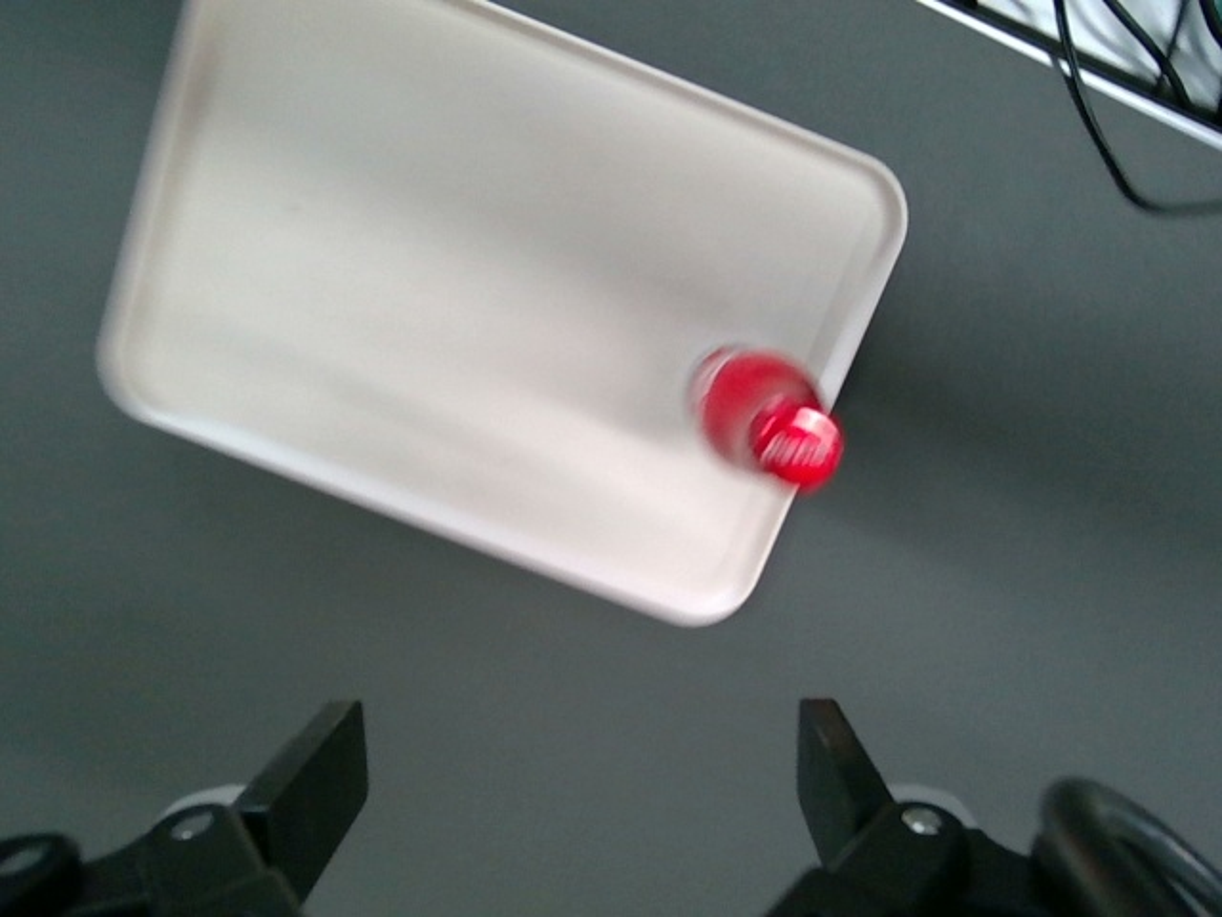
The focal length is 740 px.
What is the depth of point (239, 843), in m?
0.097
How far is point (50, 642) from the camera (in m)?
0.427
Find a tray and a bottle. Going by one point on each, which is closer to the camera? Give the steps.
Tray: at (478, 287), depth: about 38.8 cm
Bottle: at (762, 411), depth: about 29.2 cm
Comparison: 29.2 < 38.8
Closer to the camera: bottle
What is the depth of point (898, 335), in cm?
39.2
